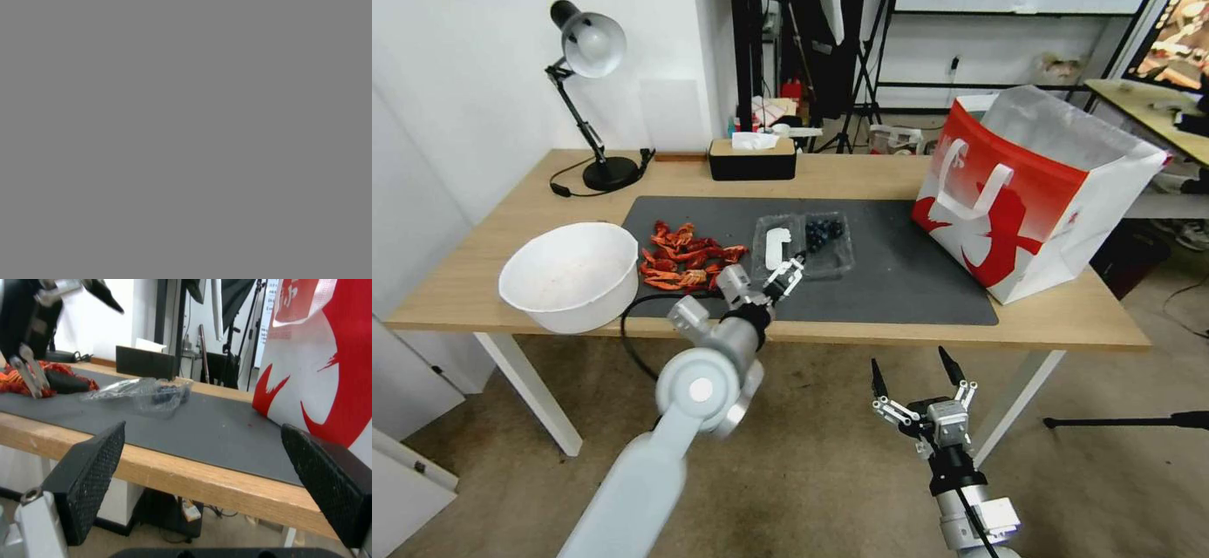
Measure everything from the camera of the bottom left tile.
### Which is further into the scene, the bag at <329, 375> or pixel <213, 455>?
the bag at <329, 375>

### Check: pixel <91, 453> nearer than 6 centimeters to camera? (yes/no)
no

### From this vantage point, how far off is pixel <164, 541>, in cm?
114 centimeters

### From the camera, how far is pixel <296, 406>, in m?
0.37 meters

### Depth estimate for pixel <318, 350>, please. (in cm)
32 centimeters

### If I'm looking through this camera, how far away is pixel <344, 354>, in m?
0.28 meters

